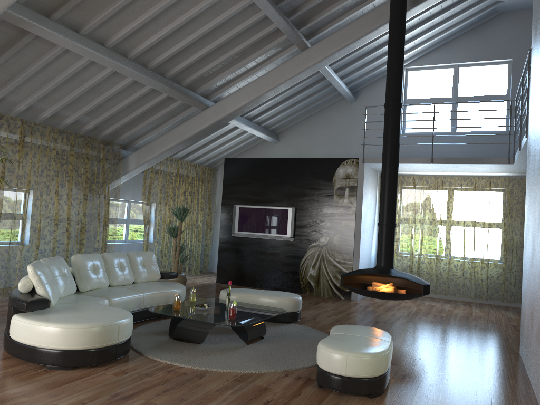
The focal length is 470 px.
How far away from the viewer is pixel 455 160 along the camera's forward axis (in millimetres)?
7931

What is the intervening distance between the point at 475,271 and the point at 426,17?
26.6 ft

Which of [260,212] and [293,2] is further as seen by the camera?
[260,212]

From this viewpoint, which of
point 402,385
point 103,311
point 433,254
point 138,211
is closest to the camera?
point 402,385

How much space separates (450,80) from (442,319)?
5216 mm

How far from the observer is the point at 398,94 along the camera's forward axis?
248 inches

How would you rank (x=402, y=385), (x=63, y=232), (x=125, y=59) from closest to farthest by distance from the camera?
(x=402, y=385) → (x=125, y=59) → (x=63, y=232)

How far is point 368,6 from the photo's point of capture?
288 inches

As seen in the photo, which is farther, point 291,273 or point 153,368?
point 291,273

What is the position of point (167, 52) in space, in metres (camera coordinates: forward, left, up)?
(6.65, 1.45, 2.13)

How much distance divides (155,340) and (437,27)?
301 inches

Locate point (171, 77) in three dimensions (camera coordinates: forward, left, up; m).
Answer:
(7.35, 1.54, 1.96)

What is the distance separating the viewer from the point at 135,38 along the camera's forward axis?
243 inches

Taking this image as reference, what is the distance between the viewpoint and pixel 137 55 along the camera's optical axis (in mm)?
6403

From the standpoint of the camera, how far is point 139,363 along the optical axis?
4.09 metres

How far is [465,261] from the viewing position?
13797 millimetres

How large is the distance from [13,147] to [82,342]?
864cm

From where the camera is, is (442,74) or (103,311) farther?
(442,74)

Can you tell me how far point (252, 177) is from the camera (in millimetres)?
9480

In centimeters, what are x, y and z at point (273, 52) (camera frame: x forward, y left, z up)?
(775, -6, 248)

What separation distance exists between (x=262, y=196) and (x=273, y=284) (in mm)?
1742

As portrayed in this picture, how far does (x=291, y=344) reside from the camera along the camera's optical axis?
5.00m

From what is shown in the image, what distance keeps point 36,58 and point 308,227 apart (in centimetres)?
529
